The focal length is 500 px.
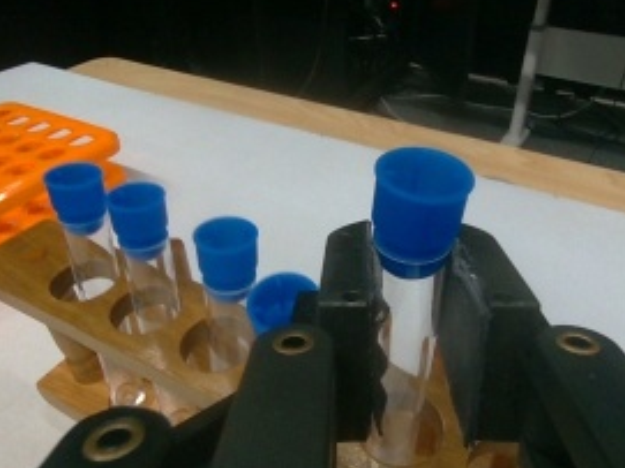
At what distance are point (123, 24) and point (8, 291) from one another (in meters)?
1.598

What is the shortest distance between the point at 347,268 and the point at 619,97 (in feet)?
7.121

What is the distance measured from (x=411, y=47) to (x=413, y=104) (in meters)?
0.283

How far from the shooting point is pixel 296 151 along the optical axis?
0.426 metres

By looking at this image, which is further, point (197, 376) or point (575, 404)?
point (197, 376)

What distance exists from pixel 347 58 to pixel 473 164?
1335 millimetres

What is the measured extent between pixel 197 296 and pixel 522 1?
2.096 metres

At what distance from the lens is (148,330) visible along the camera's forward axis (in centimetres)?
16.2

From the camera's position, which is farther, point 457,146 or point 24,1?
point 24,1

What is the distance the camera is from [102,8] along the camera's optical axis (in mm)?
1490

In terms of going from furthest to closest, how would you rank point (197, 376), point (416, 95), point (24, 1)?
point (416, 95)
point (24, 1)
point (197, 376)

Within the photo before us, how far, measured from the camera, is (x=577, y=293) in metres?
0.276

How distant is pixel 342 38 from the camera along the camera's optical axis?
159.7 centimetres

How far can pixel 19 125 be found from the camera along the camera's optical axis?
1.227ft

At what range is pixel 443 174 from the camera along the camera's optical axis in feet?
0.228

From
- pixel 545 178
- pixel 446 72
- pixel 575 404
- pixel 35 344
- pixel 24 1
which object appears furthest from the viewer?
pixel 446 72

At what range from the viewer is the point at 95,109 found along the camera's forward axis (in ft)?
1.665

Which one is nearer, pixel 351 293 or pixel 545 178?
pixel 351 293

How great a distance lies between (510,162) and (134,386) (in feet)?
1.175

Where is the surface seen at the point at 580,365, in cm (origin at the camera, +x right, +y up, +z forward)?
(3.4, -1.7, 6.1)

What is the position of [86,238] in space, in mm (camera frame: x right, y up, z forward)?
(-72, -2, 167)

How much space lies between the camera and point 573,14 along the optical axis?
5.267ft

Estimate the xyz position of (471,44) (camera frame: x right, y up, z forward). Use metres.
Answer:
(0.509, 0.602, 1.558)
